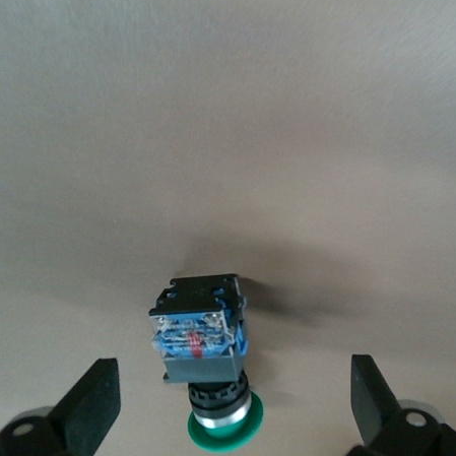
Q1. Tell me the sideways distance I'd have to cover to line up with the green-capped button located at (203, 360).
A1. 1.5 centimeters left.

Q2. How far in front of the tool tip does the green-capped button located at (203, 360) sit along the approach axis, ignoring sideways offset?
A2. 0.8 centimeters.

